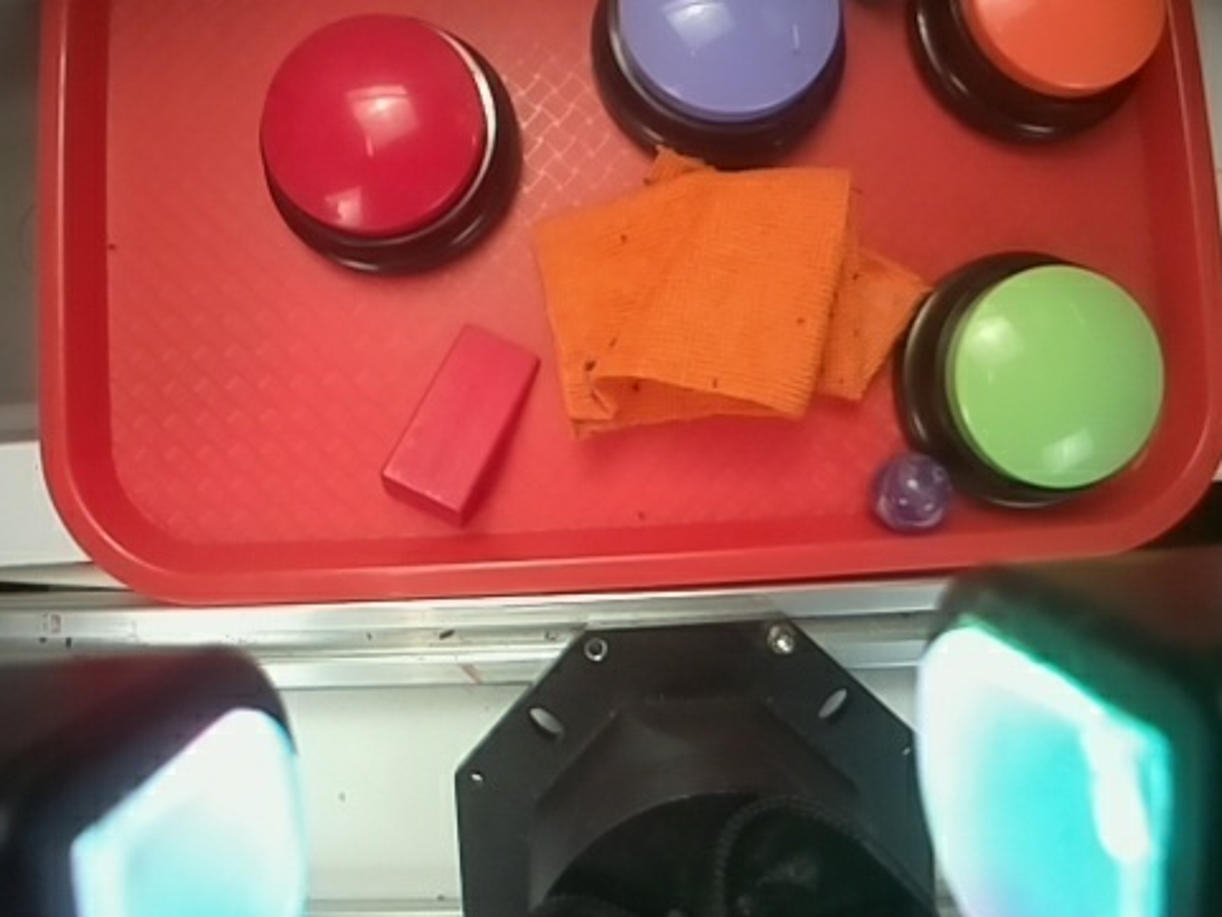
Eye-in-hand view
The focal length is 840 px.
Which half of the frame is the worse place to drop a tool that must not touch the green button at pixel [1045, 382], left or right? Return JSON. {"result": "right"}
Suppose the picture is reflected across a vertical line. Would the green button at pixel [1045, 382] then sit to the left or right of the orange terry-cloth rag? Return JSON. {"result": "left"}
After trading the spots of the orange button at pixel [1058, 6] and the purple button at pixel [727, 26], which way would the orange button at pixel [1058, 6] have moved in the picture, right or left? Return JSON. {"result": "left"}
If a wiper moved rightward across the whole photo, which would it pass later, the red wedge block at pixel [463, 422] or the orange button at pixel [1058, 6]? Return JSON. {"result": "the orange button"}
